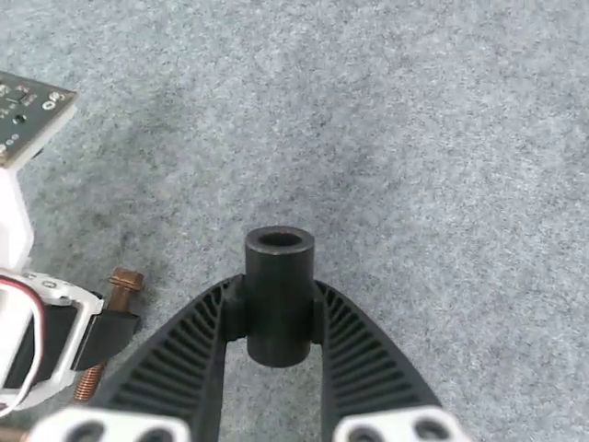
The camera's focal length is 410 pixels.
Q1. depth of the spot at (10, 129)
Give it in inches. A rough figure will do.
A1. Around 6 in.

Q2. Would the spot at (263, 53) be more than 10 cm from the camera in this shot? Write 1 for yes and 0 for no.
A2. 1

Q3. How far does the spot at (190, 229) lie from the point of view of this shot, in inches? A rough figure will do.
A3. 10 in or so.

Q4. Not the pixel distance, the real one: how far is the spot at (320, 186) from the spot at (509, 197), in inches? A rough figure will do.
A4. roughly 4 in

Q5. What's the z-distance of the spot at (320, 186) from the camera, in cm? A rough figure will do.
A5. Roughly 26 cm.

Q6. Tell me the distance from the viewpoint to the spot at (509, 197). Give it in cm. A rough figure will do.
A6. Close to 25 cm.

